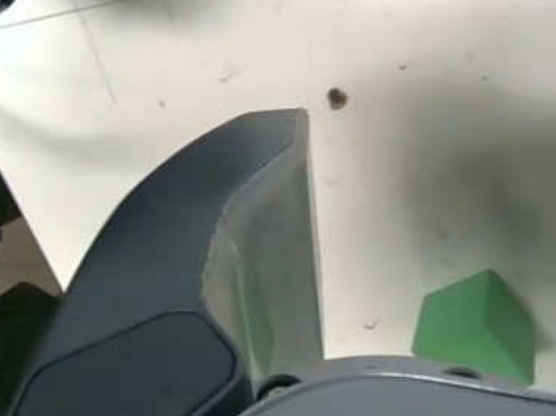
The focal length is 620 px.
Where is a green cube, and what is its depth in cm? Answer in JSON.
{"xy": [475, 324], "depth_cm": 27.1}
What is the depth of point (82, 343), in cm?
7.4
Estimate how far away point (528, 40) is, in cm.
23.8
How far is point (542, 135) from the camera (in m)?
0.26
